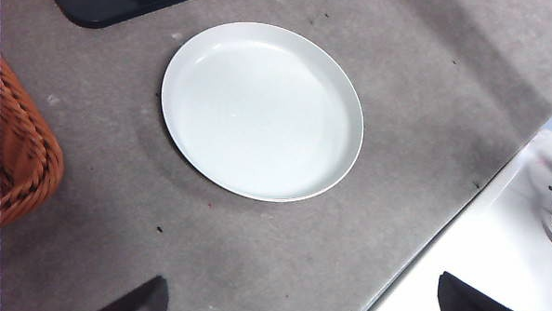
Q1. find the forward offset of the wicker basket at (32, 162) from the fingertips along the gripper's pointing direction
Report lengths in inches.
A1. 5.6 inches

